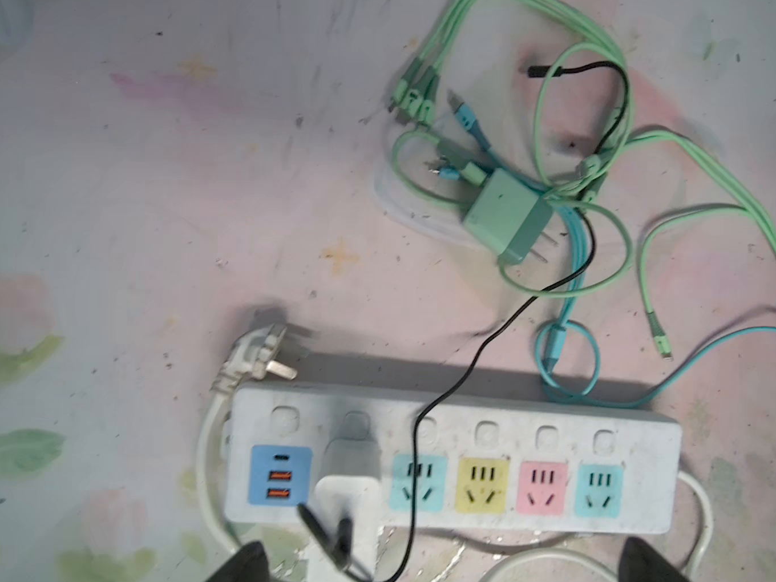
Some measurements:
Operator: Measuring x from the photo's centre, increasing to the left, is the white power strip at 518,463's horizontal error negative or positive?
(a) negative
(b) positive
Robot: (a) negative
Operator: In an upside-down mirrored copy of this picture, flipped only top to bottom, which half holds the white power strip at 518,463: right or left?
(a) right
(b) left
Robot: (a) right
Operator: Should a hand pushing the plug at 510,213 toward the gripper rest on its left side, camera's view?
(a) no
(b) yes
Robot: (a) no
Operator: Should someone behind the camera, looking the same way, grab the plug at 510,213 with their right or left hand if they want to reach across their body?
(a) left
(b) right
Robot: (a) left
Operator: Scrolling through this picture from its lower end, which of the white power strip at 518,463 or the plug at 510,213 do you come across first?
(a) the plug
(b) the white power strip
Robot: (b) the white power strip
